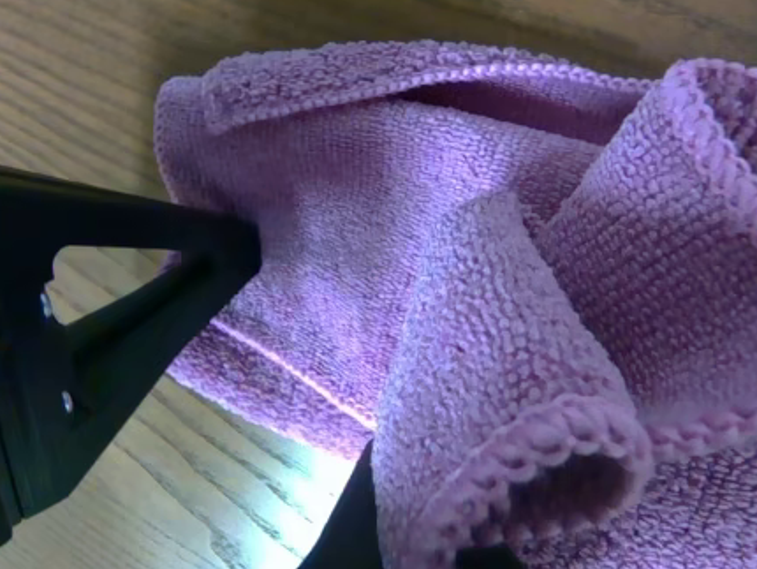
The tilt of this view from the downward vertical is 24°.
